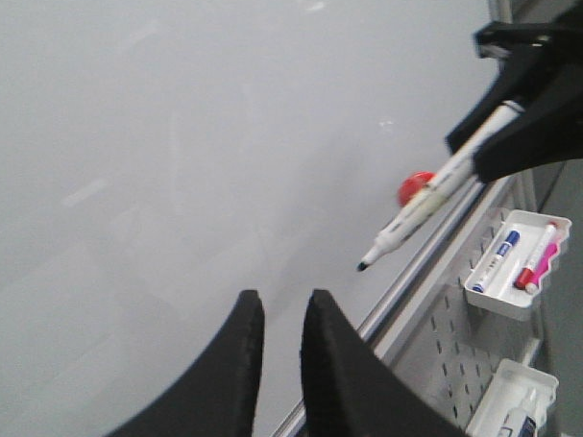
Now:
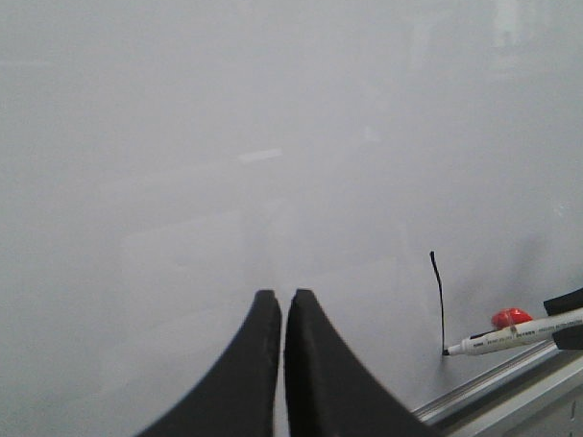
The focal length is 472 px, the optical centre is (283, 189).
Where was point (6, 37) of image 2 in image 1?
out of view
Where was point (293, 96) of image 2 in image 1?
[63, 186]
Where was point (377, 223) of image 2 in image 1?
[207, 263]
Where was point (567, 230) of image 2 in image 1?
[383, 186]
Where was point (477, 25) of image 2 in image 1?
[240, 41]
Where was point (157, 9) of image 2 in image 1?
out of view
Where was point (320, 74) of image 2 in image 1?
[86, 152]
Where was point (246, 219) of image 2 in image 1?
[60, 327]
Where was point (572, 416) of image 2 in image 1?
[435, 328]
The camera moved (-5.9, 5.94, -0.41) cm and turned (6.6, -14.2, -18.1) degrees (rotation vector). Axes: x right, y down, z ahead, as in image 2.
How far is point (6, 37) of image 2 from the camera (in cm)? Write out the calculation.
In image 1: out of view, so can't triangulate
Depth by eye ≈ 22.6 cm
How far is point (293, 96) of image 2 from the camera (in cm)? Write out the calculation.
In image 1: (63, 186)
Lens distortion: small
With the camera's turn undone = (63, 186) rotated by (-6.6, 14.2, 18.1) degrees = (194, 192)
Parallax in x = 194 − 293 = -99 px
Pixels from centre = 194 − 283 = -89 px
Depth = (focal length × move right − pixels from centre × move ahead) ÷ parallax = (472 × (-5.9) − (-89) × (-0.41)) ÷ (-99) = (-2784.8 − 36.49) ÷ (-99) = -2821.29 ÷ (-99) = 28.5 cm
